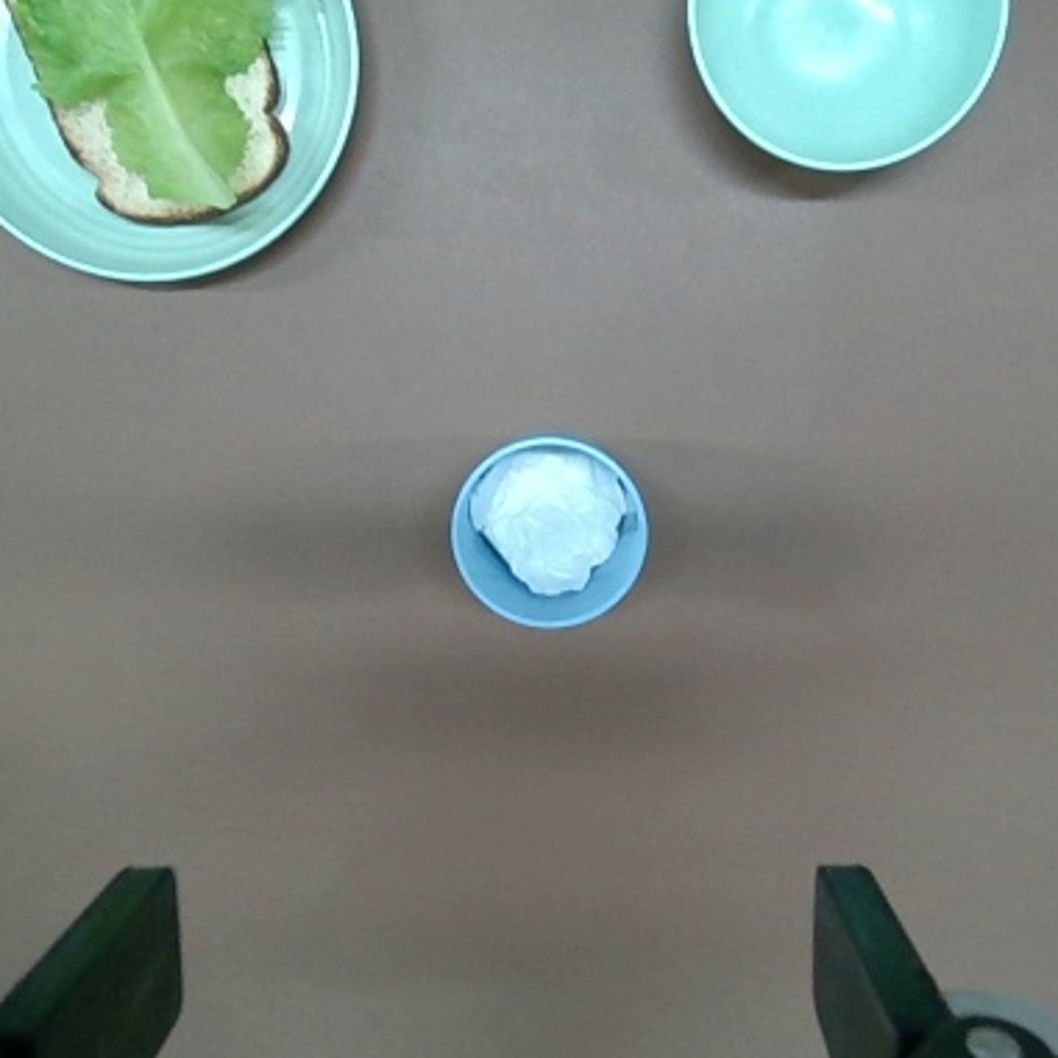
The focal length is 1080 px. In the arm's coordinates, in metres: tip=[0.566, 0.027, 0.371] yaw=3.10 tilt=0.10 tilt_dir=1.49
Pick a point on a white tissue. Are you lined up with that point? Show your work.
White tissue: pixel (549, 510)
Where the gripper would land: (548, 483)
Error right in the image ≈ 0.000 m
Error up in the image ≈ -0.012 m
Image right, in the arm's axes = (cos(yaw), sin(yaw)) = (cos(3.10), sin(3.10)) = (-0.999, 0.042)
Image up, in the arm's axes = (-sin(yaw), cos(yaw)) = (-0.042, -0.999)
Move = error right × image right + error up × image up = 0.000 × (-0.999, 0.042) + (-0.012) × (-0.042, -0.999) = (0.001, 0.012) m
New position = tip + move = (0.566, 0.027) + (0.001, 0.012) = (0.567, 0.039) m
Distance to move = √(0.001² + 0.012²) = 0.012 m
Lined up (within 0.02 m)? 0.012 < 0.02, so yes
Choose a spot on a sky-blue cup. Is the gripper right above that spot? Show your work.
Sky-blue cup: pixel (483, 566)
Where the gripper would land: (548, 483)
Error right in the image ≈ -0.030 m
Error up in the image ≈ -0.037 m
Image right, in the arm's axes = (cos(yaw), sin(yaw)) = (cos(3.10), sin(3.10)) = (-0.999, 0.042)
Image up, in the arm's axes = (-sin(yaw), cos(yaw)) = (-0.042, -0.999)
Move = error right × image right + error up × image up = -0.030 × (-0.999, 0.042) + (-0.037) × (-0.042, -0.999) = (0.032, 0.036) m
New position = tip + move = (0.566, 0.027) + (0.032, 0.036) = (0.598, 0.063) m
Distance to move = √(0.032² + 0.036²) = 0.048 m
Lined up (within 0.02 m)? 0.048 ≥ 0.02, so no
